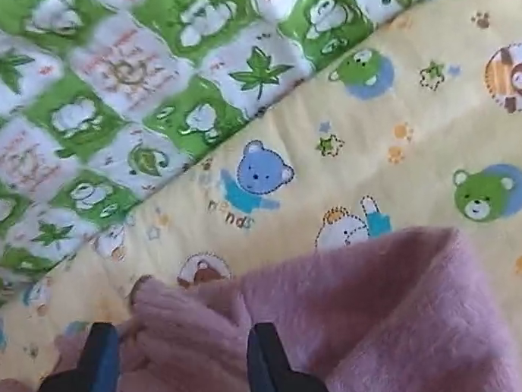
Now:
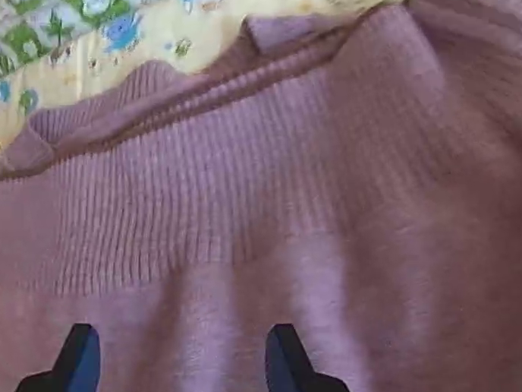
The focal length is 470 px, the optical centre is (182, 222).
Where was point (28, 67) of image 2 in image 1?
out of view
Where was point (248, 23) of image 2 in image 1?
[63, 336]
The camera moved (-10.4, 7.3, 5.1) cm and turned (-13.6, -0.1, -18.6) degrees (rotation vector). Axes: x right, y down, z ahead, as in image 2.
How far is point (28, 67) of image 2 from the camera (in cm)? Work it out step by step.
Match in image 1: out of view, so can't triangulate
Estimated depth ≈ 33.2 cm
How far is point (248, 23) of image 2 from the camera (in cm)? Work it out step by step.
Match in image 1: (63, 336)
Lens distortion: too large to triangulate
Estimated depth ≈ 20.5 cm
